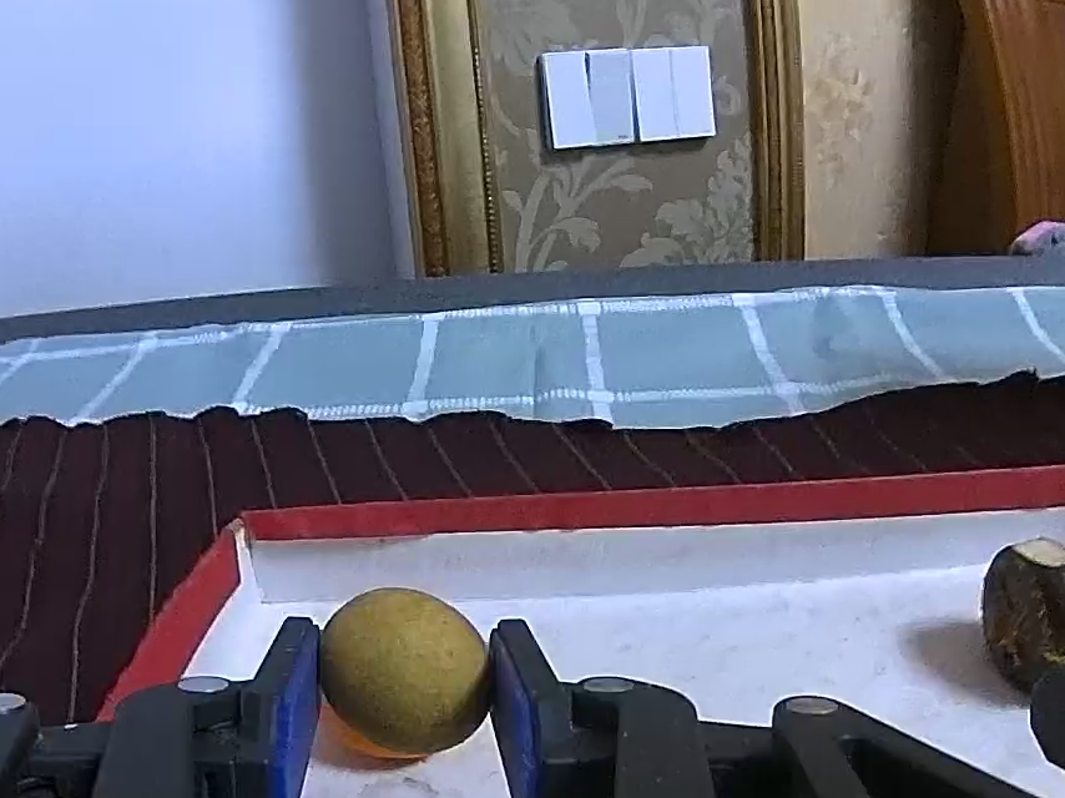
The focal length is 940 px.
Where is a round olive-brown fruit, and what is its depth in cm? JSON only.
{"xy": [404, 670], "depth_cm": 13.7}
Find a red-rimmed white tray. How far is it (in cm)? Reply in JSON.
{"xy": [664, 518], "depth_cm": 27.8}
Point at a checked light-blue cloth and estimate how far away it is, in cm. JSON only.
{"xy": [539, 362], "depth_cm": 47.7}
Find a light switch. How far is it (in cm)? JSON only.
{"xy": [626, 96], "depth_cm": 81.0}
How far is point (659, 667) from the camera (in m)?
0.252
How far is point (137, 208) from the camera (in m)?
0.870
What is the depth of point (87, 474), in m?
0.399
